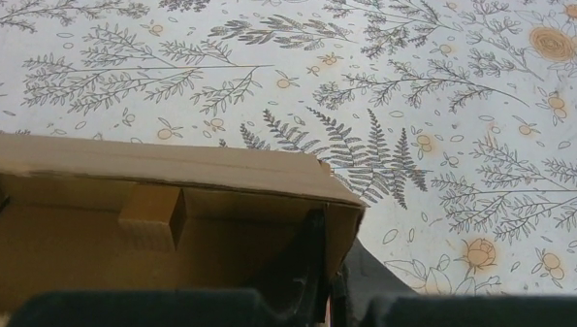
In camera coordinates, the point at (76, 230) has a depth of 9.3 in.
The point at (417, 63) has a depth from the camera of 12.5 in.
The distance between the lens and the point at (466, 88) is 12.0 in.
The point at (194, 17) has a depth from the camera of 13.2 in.
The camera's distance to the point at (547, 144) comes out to 11.1 in.
